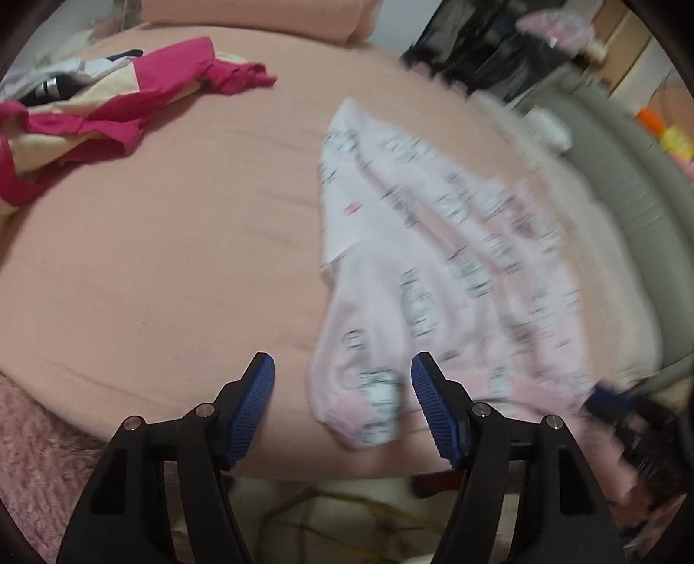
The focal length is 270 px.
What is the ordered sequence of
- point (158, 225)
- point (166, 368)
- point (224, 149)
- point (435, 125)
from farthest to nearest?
point (435, 125) → point (224, 149) → point (158, 225) → point (166, 368)

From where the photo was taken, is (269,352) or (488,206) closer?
(269,352)

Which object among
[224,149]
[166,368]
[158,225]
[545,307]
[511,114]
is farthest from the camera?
[511,114]

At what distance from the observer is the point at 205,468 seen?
0.158 feet

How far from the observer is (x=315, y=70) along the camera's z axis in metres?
0.373

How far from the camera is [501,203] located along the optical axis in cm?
29.3

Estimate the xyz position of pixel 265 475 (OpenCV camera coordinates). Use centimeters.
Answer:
(-3.6, 8.9, 10.0)

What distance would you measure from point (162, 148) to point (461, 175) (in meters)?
0.319

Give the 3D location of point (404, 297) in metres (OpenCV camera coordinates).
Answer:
(0.039, 0.007, 0.161)

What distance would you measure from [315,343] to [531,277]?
0.249m

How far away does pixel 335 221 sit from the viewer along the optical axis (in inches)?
7.13

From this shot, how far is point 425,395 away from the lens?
0.094 metres

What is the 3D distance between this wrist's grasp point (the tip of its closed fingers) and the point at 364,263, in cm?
6.0

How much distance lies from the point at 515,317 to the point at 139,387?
0.275 metres

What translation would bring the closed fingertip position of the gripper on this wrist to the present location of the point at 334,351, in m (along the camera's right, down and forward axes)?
(-0.004, -0.002, 0.004)

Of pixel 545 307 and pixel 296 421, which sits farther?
pixel 545 307

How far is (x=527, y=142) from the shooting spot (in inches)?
27.11

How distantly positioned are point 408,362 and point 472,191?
0.767 ft

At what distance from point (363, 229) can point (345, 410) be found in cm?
11.7

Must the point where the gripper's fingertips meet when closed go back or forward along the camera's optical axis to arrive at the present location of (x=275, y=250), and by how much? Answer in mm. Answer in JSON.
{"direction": "forward", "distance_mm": 31}

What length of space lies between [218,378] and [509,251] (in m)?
0.283

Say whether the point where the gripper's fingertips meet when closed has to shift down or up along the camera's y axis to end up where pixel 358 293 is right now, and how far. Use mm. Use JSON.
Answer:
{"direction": "up", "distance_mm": 31}

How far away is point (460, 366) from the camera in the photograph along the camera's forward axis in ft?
0.513

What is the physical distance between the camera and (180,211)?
152mm

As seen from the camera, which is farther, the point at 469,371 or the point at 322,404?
the point at 469,371

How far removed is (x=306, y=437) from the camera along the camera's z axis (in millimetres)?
116

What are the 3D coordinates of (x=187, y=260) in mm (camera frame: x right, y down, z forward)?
(-91, -16, 138)
